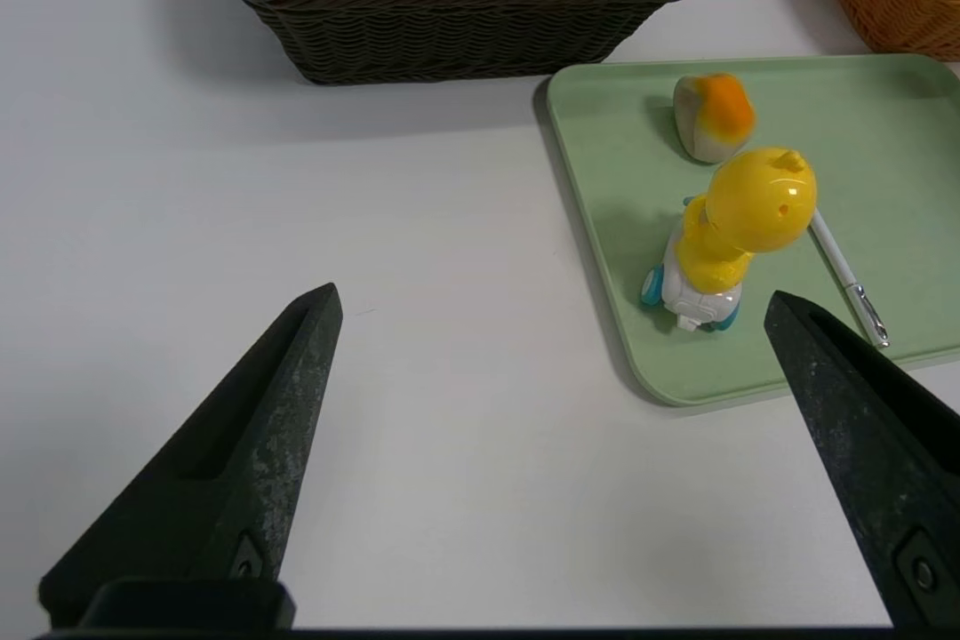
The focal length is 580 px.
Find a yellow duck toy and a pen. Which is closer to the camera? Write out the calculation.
Yellow duck toy: at (751, 214), depth ≈ 27.8 cm
Pen: at (866, 309), depth ≈ 38.0 cm
Depths: 27.8 < 38.0
Closer: yellow duck toy
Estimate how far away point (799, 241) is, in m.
0.41
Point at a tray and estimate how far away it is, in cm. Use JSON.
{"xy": [953, 241], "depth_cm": 42.9}
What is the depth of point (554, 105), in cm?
41.3
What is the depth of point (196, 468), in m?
0.08
